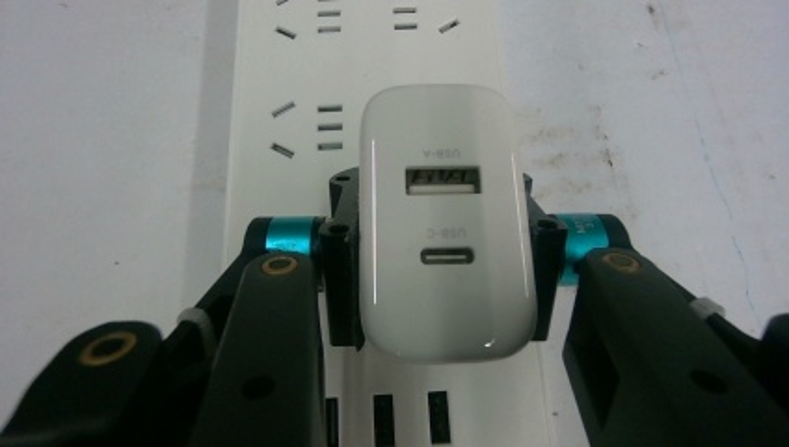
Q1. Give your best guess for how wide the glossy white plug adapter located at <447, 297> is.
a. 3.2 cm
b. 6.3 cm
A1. a

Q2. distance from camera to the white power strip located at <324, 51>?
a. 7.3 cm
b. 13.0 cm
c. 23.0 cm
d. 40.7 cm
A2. b

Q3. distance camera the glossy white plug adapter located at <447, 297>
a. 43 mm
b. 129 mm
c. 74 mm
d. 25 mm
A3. c

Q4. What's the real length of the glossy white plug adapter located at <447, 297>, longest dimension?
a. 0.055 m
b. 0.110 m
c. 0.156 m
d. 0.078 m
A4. a

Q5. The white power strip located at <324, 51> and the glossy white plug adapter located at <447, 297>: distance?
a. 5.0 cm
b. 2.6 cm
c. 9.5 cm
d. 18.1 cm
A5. c

